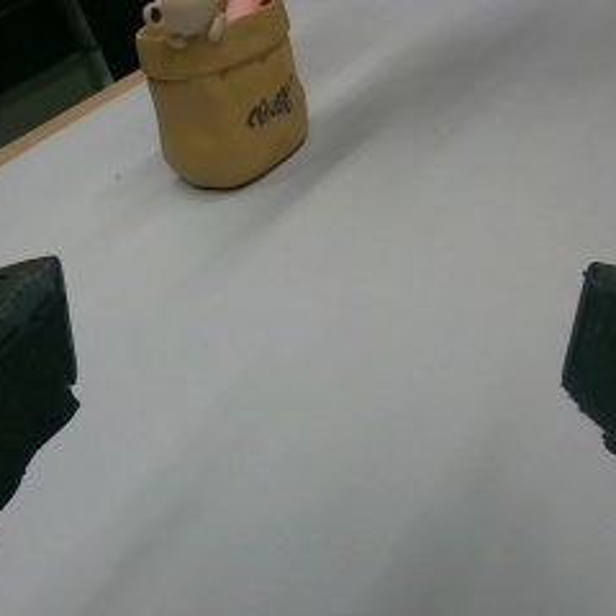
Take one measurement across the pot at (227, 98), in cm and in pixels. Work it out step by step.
Actual size ≈ 7.4 cm
Edge pixels: (156, 103), (296, 72)
Size in pixels = √((296 - 156)² + (103 - 72)²) = 143 px
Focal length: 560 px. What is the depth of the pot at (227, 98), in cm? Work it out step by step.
Depth = focal length × actual size / size in pixels = 560 × 7.4 / 143 = 29.0 cm
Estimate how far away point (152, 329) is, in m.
0.23
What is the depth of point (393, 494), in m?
0.15
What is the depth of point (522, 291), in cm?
19.6
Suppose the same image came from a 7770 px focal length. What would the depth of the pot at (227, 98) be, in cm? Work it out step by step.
Depth = focal length × actual size / size in pixels = 7770 × 7.4 / 143 = 402.1 cm
